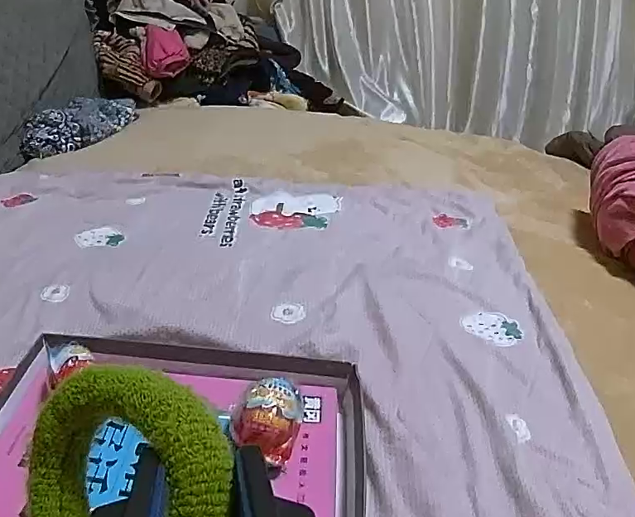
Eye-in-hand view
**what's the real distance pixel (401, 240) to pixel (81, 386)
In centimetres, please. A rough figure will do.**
roughly 65 centimetres

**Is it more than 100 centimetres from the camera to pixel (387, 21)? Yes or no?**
Yes.

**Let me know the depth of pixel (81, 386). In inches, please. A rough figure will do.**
5 inches or so.

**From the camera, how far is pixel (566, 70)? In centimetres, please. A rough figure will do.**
Approximately 246 centimetres.

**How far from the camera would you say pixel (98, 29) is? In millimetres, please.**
Around 1629 millimetres.

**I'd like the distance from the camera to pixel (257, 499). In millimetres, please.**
Looks like 88 millimetres.

